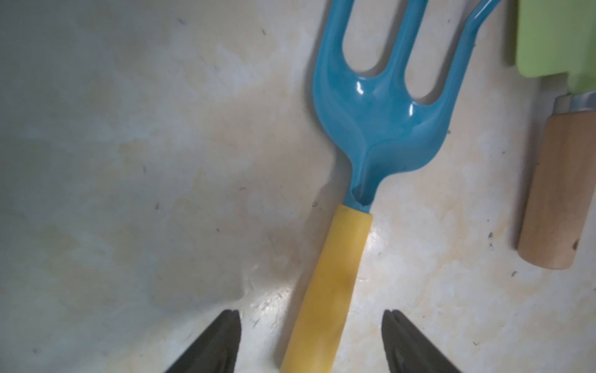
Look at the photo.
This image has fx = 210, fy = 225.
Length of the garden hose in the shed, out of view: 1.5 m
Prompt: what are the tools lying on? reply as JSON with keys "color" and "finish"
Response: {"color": "beige", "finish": "mottled, stone-like"}

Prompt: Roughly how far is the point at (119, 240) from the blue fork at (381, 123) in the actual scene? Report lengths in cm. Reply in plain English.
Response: It's about 12.2 centimetres.

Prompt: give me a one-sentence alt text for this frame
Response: A toy-like garden fork with a blue head and yellow handle lies between two dark gripper fingers, with a green-headed tool at the right edge.

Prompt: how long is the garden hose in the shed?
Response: 1.5 m

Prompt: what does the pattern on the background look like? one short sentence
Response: It's mottled, with soft tan blotches and small dark specks.

